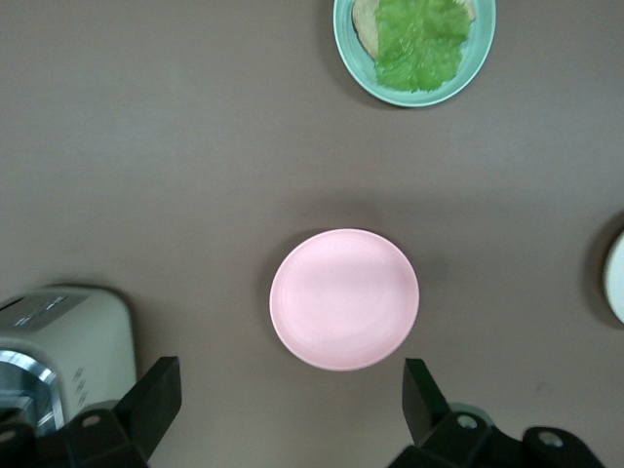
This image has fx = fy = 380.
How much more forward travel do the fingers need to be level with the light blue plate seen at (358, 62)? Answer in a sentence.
The fingertips would draw even with the light blue plate seen at (358, 62) after a forward move of 0.323 metres.

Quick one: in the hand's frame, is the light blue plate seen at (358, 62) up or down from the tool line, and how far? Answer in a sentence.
Looking through the wrist camera, the vertical separation between the gripper's forward line and the light blue plate seen at (358, 62) is 0.251 metres up.

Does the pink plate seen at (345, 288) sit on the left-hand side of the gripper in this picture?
nope

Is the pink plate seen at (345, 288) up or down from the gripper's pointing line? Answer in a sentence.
In gripper coordinates, the vertical direction toward the pink plate seen at (345, 288) is down.

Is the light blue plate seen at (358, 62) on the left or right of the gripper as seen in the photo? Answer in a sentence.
For alignment with the light blue plate seen at (358, 62), the direction of travel is right.

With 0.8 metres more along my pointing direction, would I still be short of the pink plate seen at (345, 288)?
nope

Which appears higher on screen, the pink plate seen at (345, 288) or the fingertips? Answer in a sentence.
In the photo, the pink plate seen at (345, 288) appears higher than the fingertips.

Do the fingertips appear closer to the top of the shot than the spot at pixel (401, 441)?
Yep.

